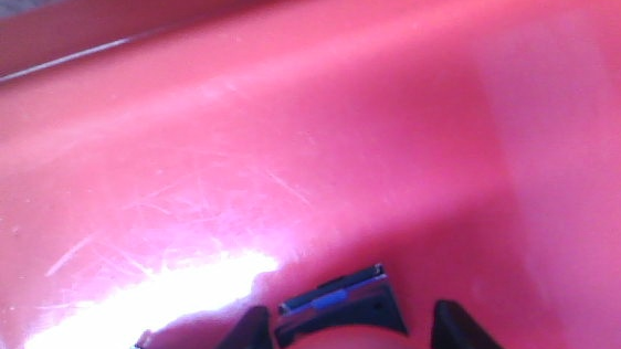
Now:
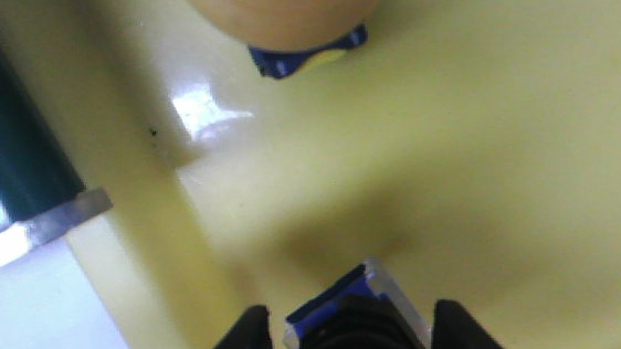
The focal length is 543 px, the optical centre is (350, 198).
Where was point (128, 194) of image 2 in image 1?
out of view
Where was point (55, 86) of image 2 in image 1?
out of view
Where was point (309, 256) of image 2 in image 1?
out of view
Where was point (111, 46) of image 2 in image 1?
out of view
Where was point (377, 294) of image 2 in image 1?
moved
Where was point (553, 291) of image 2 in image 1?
out of view
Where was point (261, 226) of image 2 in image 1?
out of view
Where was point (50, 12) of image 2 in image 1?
out of view
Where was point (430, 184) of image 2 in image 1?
out of view
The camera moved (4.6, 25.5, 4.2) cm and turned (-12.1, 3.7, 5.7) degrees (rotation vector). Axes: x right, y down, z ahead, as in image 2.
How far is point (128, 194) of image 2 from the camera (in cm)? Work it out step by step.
In image 1: out of view, so can't triangulate
Estimated depth ≈ 14.7 cm
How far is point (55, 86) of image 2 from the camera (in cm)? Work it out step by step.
In image 1: out of view, so can't triangulate
Estimated depth ≈ 12.3 cm
